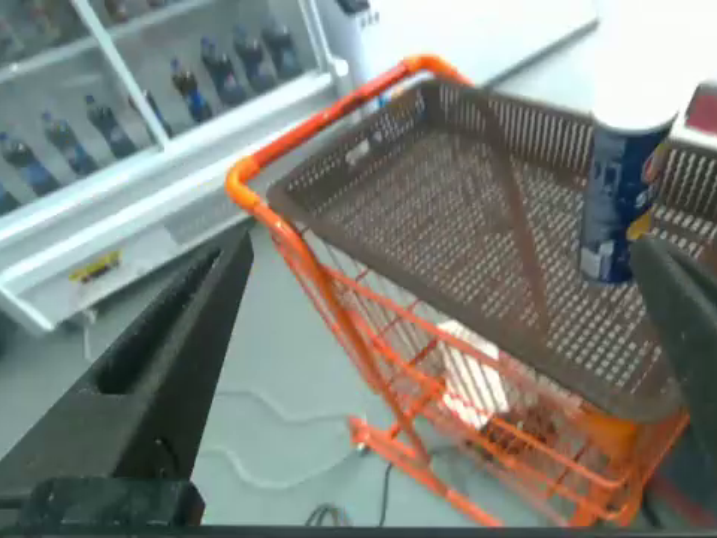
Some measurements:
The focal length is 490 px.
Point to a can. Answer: <622, 189>
